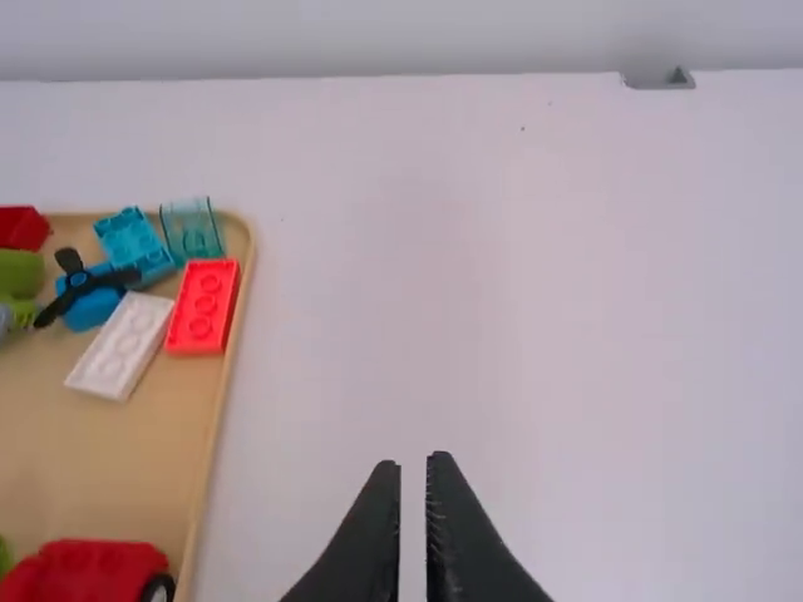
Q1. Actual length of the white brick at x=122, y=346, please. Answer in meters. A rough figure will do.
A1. 0.06m

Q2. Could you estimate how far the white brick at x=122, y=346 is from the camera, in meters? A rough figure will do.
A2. 0.27m

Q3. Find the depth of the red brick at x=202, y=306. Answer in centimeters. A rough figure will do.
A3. 29cm

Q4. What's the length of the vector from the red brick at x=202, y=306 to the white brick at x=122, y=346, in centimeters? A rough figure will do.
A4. 5cm

